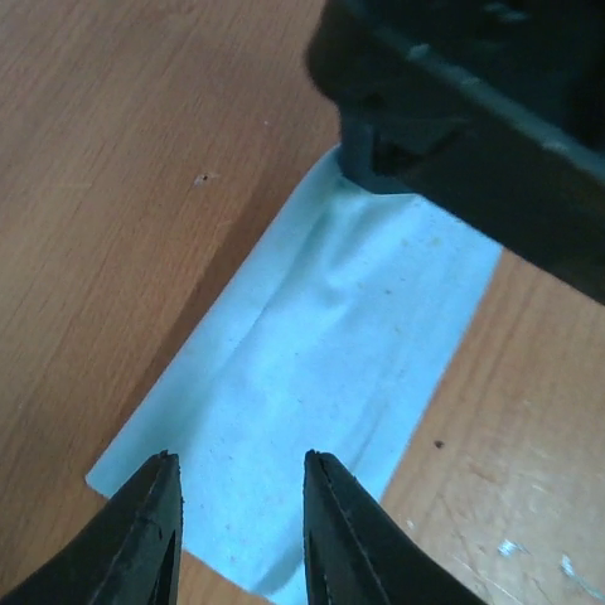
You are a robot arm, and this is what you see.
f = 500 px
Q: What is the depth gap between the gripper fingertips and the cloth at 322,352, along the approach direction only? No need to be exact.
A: approximately 2 in
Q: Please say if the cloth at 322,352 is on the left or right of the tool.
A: right
